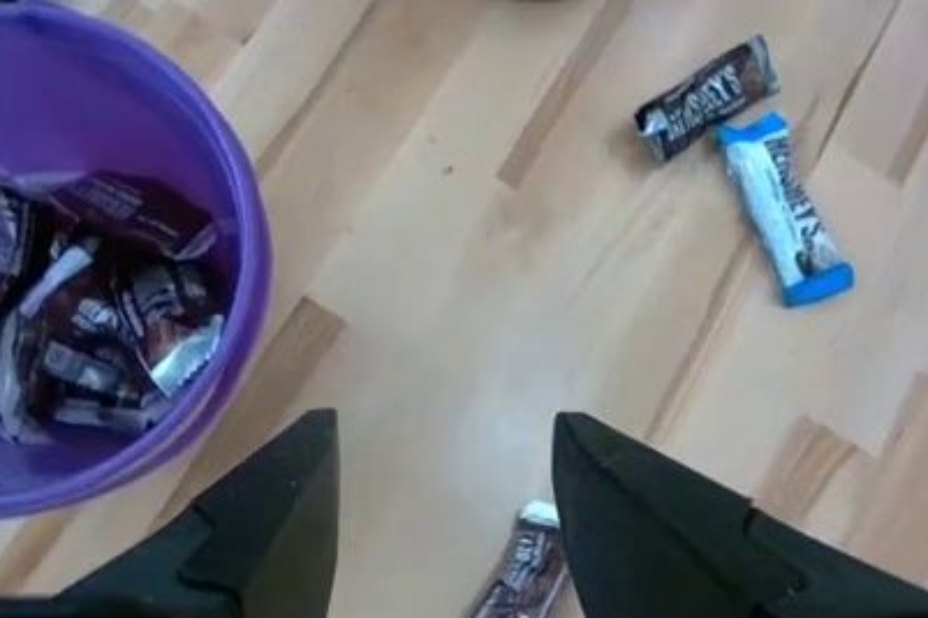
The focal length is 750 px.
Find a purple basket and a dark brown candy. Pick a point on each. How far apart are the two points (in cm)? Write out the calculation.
Purple basket: at (17, 89), depth: about 25.2 cm
Dark brown candy: at (510, 609), depth: about 30.5 cm
Offset across the image: about 26.4 cm
Depth offset = 30.5 - 25.2 = 5.3 cm
Total distance = sqrt(offset across the image^2 + depth offset^2) = sqrt(26.4^2 + 5.3^2) = 26.9 cm
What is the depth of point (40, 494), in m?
0.20
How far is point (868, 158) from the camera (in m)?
0.37
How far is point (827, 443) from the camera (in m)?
0.34
